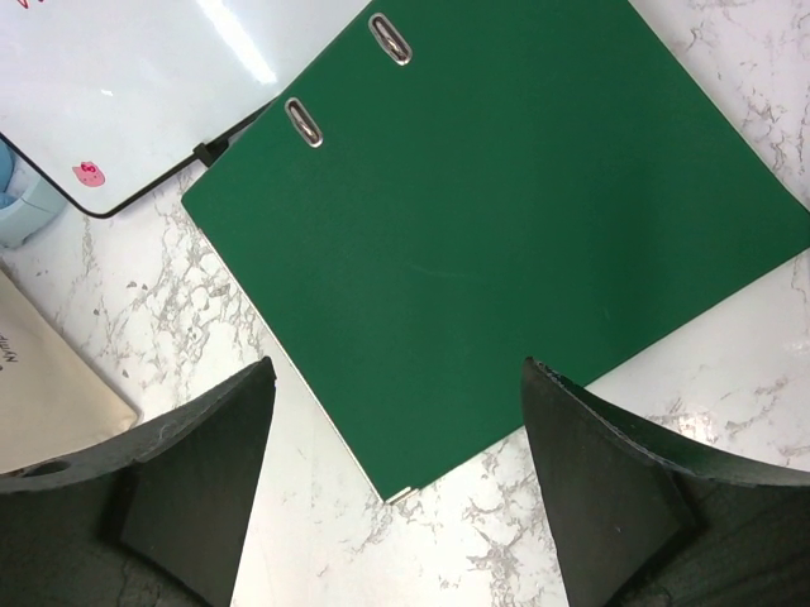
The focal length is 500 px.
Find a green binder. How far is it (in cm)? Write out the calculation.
Position in the image: (501, 182)
Edge pixels: (277, 336), (678, 65)
Apparent size = sqrt((678 - 277)^2 + (336 - 65)^2) = 484 px
Physical size: about 30.9 cm
Depth = focal length * physical size / apparent size = 500 * 30.9 / 484 = 31.9 cm
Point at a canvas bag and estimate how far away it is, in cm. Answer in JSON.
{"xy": [60, 410], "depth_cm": 46.9}
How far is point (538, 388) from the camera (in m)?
0.13
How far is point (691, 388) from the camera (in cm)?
28.4
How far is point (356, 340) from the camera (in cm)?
34.9
